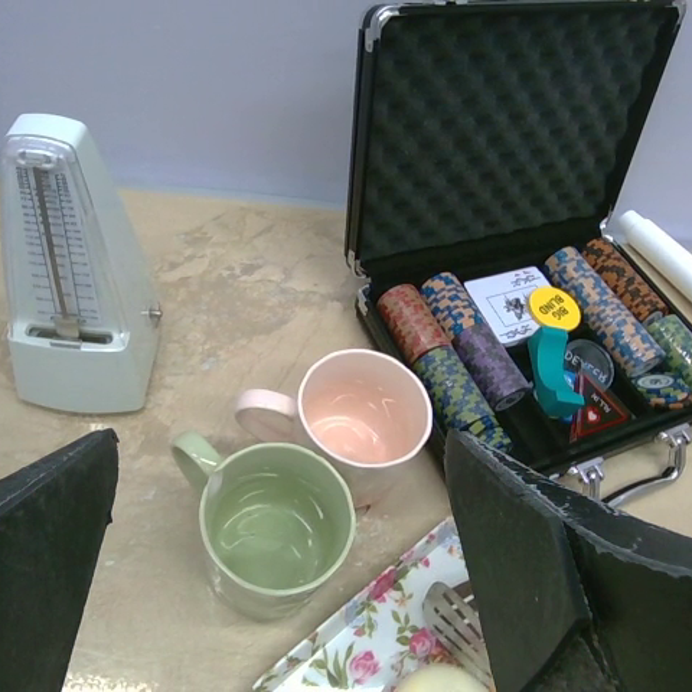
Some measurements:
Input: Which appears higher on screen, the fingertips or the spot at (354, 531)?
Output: The fingertips
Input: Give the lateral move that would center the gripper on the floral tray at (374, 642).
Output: Right by 5cm
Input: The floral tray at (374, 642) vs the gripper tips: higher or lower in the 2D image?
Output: Lower
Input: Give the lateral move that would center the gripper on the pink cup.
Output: Right by 5cm
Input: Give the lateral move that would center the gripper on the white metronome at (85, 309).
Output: Left by 14cm
